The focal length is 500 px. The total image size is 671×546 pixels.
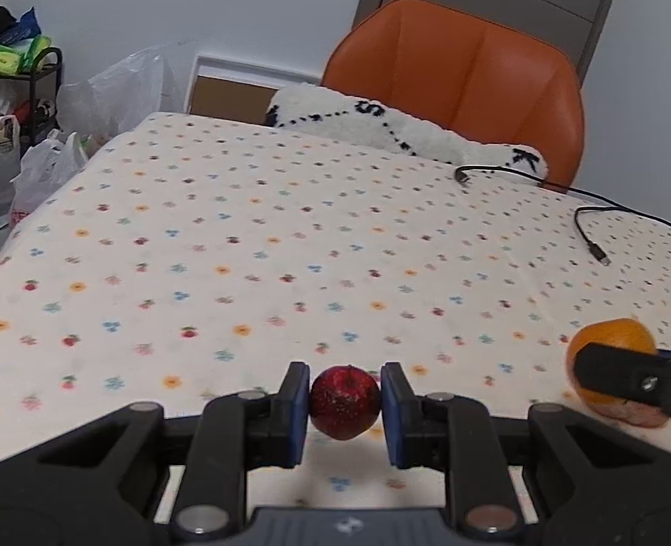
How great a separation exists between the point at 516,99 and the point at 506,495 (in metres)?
0.882

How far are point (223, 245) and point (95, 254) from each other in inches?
3.07

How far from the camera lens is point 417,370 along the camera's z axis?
244 millimetres

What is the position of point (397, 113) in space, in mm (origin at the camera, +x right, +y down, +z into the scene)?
(102, -266, 792)

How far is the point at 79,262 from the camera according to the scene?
0.245m

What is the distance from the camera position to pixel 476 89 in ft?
2.788

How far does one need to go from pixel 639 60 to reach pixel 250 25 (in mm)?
1309

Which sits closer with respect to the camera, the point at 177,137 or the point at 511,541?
the point at 511,541

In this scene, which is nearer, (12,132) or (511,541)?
(511,541)

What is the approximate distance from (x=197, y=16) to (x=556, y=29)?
1.272 m

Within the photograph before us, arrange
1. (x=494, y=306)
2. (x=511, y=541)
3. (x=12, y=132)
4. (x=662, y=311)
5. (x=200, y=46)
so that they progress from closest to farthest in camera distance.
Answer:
1. (x=511, y=541)
2. (x=494, y=306)
3. (x=662, y=311)
4. (x=12, y=132)
5. (x=200, y=46)

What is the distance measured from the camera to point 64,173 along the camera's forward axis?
3.933 ft

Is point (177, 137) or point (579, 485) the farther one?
point (177, 137)

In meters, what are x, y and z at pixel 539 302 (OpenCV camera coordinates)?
(0.143, 0.021, 0.325)

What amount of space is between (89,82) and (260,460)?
60.40 inches

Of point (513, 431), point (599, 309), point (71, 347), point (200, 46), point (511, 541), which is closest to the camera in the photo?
point (511, 541)

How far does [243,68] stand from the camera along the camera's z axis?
5.109ft

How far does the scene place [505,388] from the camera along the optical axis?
245 millimetres

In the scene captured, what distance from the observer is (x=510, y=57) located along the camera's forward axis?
2.675ft

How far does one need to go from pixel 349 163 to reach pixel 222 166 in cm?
12.2

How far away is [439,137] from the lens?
0.789 m

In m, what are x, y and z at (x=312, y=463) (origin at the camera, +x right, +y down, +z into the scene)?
(-0.009, 0.075, 0.185)

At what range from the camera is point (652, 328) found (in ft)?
1.095
